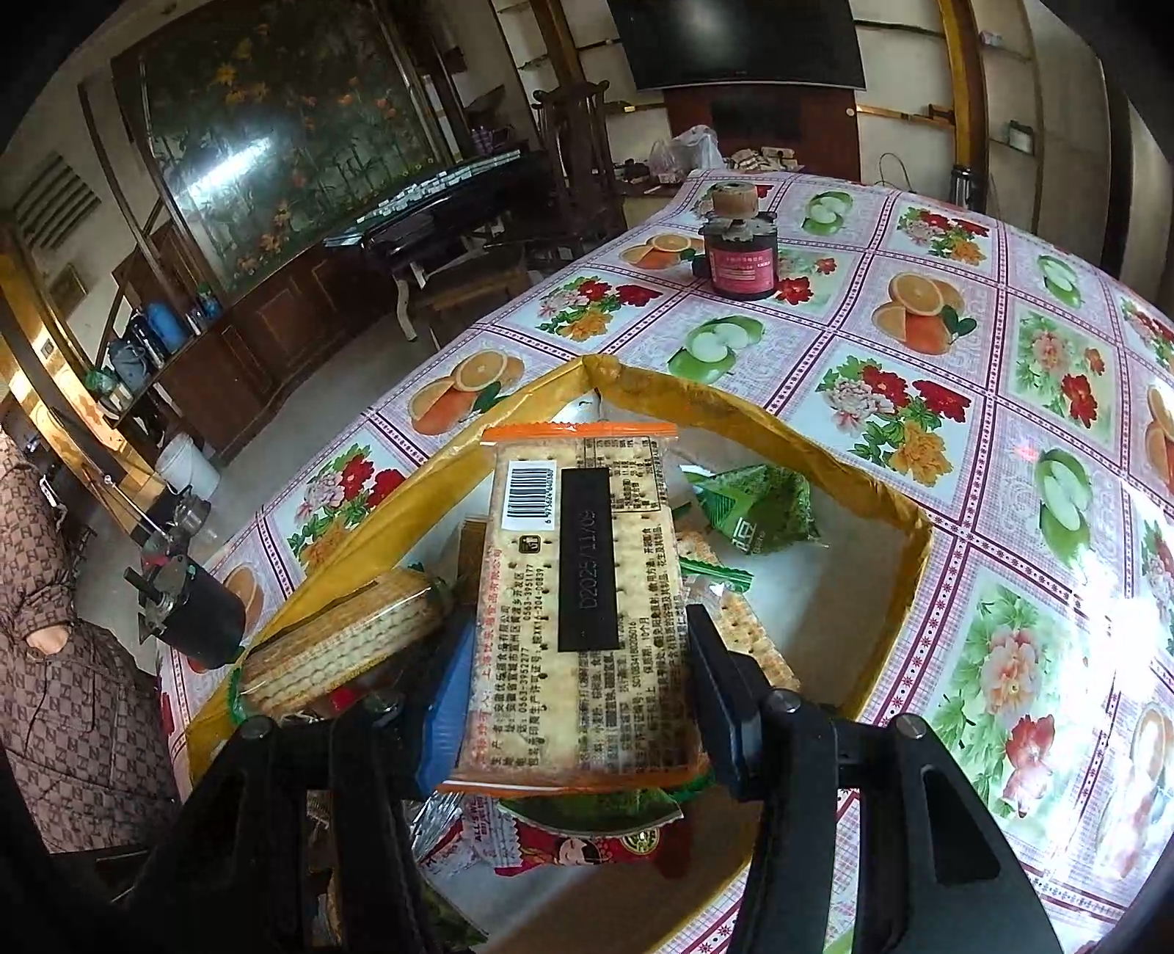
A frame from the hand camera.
Q1. Depth check: which is nearer the camera, the green packet or the table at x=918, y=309?
A1. The green packet

Q2. How wide is the orange-edged cracker pack, for grasping purposes? [meters]
A2. Approx. 0.051 m

Q3. So how far away from us is the orange-edged cracker pack in this picture? [meters]
A3. Approx. 0.108 m

Q4. From the camera, how far is the box? [meters]
A4. Approx. 0.135 m

Q5. what's the real distance the green packet at x=756, y=514 to the orange-edged cracker pack at x=580, y=610
[meters]
A5. Approx. 0.094 m

